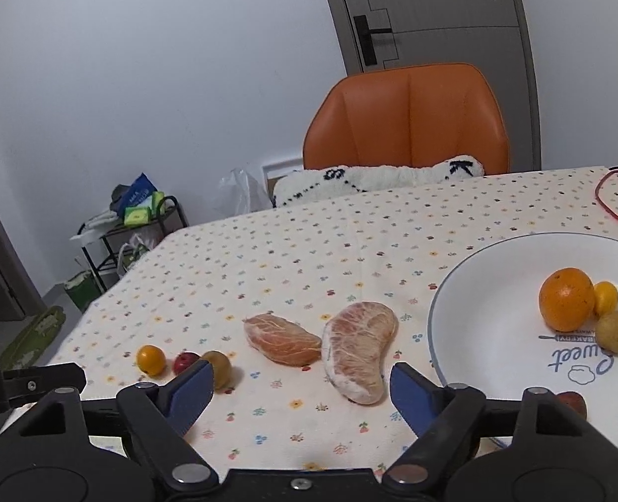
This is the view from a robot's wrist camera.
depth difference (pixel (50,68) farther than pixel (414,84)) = 0.80 m
